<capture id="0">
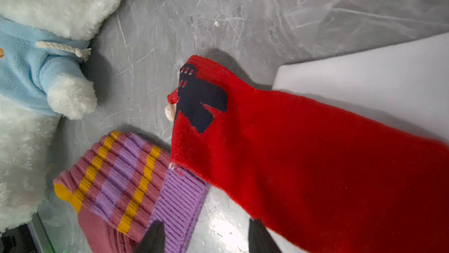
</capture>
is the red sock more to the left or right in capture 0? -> right
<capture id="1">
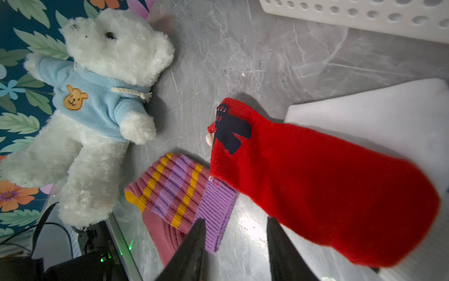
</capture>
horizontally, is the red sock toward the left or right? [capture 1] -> right
